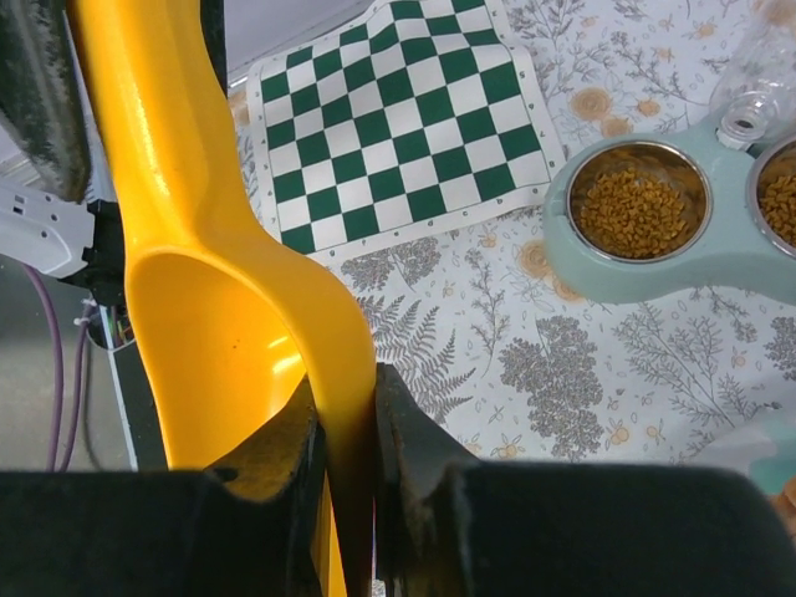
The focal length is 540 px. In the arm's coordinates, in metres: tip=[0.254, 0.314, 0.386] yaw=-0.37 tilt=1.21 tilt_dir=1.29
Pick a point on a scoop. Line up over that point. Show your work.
Scoop: pixel (248, 317)
Where the gripper would land: (354, 370)
Offset right in the image ~ -0.025 m
Offset up in the image ~ 0.013 m
Image right, in the arm's axes = (cos(yaw), sin(yaw)) = (cos(-0.37), sin(-0.37)) = (0.932, -0.362)
Image up, in the arm's axes = (-sin(yaw), cos(yaw)) = (0.362, 0.932)
Move = offset right * image right + offset up * image up = -0.025 * (0.932, -0.362) + 0.013 * (0.362, 0.932) = (-0.019, 0.021) m
Target = tip + move = (0.254, 0.314) + (-0.019, 0.021) = (0.235, 0.335) m
Length of the move = sqrt((-0.019)**2 + 0.021**2) = 0.028 m
Lined up to begin with (within 0.02 m)? 0.028 >= 0.02, so no
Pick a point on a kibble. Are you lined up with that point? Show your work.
Kibble: pixel (632, 212)
Where the gripper would land: (354, 370)
Offset right in the image ~ 0.169 m
Offset up in the image ~ 0.205 m
Image right, in the arm's axes = (cos(yaw), sin(yaw)) = (cos(-0.37), sin(-0.37)) = (0.932, -0.362)
Image up, in the arm's axes = (-sin(yaw), cos(yaw)) = (0.362, 0.932)
Move = offset right * image right + offset up * image up = 0.169 * (0.932, -0.362) + 0.205 * (0.362, 0.932) = (0.232, 0.130) m
Target = tip + move = (0.254, 0.314) + (0.232, 0.130) = (0.486, 0.444) m
Length of the move = sqrt(0.232**2 + 0.130**2) = 0.266 m
Lined up (within 0.02 m)? 0.266 >= 0.02, so no
